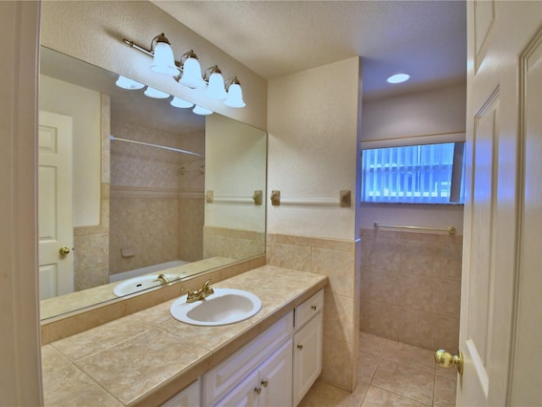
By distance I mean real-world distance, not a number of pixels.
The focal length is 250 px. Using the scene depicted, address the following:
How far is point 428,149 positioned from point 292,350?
199cm

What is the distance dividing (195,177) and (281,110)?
0.92 meters

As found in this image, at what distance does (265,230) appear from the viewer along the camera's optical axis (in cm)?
216

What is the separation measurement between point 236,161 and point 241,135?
21 cm

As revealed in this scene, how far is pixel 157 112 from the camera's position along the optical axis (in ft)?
4.67

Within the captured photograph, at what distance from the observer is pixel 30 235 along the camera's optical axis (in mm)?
298

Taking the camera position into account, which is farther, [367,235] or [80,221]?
[367,235]

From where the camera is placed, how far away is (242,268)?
6.23 feet

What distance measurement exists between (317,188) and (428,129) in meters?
1.20

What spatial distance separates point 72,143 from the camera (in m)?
1.08

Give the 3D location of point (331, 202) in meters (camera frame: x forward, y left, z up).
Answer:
(1.86, -0.45, 0.01)

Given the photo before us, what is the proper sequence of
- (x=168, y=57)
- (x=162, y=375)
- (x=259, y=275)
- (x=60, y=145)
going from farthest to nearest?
(x=259, y=275), (x=168, y=57), (x=60, y=145), (x=162, y=375)

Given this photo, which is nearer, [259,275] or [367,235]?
[259,275]

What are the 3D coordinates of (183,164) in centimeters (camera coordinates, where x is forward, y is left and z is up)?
(161, 56, 25)

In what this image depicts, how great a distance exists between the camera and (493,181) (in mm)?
507

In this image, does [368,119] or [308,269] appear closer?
[308,269]

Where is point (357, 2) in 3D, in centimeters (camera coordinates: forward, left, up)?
(126, -43, 100)

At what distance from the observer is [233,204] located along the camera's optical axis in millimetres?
1988

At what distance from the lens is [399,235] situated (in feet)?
7.79

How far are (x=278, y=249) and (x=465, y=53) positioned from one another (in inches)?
73.4

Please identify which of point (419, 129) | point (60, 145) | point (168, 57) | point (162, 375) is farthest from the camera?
point (419, 129)

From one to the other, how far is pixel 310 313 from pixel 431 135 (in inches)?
71.9

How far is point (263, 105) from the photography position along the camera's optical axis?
2.11 meters
